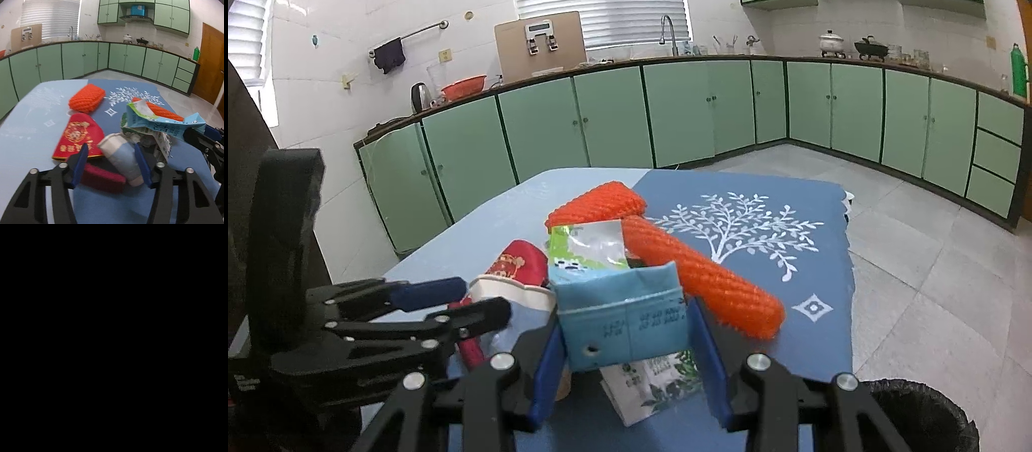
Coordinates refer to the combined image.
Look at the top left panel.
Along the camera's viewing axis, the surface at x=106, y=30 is 98.7 in out.
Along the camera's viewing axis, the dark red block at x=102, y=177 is 4.1 in out.
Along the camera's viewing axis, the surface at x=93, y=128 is 7.0 in out.
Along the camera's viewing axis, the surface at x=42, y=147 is 6.6 in out.
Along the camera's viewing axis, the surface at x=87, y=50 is 71.1 in out.
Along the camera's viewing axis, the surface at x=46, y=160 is 5.8 in out.
